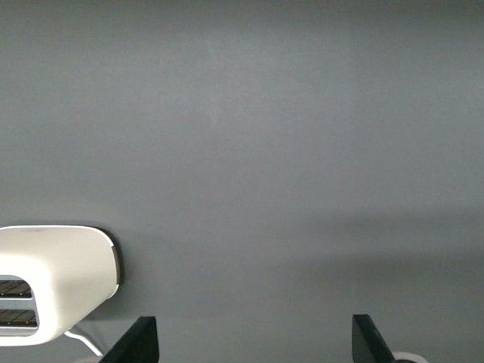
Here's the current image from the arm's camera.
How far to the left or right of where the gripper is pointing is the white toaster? 0.281 m to the left
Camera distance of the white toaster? 0.435 m
